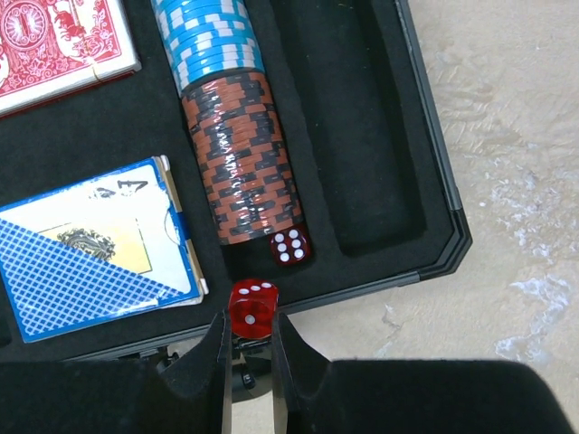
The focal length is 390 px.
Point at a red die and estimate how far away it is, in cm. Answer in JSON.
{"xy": [253, 300], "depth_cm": 14.8}
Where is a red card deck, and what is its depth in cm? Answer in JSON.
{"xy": [24, 50], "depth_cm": 17.6}
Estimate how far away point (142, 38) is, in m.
0.177
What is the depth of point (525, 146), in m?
0.216
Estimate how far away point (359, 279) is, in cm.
17.7
